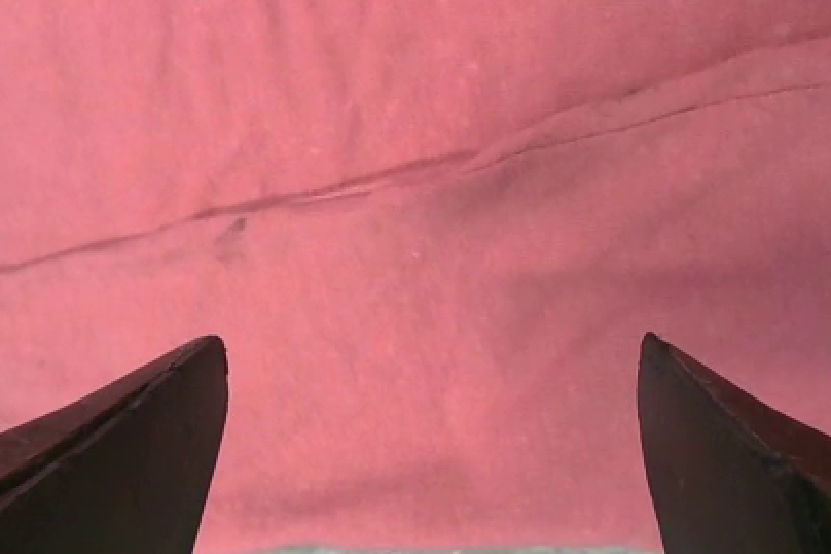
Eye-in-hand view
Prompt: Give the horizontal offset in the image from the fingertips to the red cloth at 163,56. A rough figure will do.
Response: Estimate: 8 centimetres to the left.

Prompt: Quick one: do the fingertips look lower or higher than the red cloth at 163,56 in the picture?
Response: The fingertips are lower in the picture.

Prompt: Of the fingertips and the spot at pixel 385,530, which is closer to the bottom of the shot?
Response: The spot at pixel 385,530 is closer to the bottom edge than the fingertips.

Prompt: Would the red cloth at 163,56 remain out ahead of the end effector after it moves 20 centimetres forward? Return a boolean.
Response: false

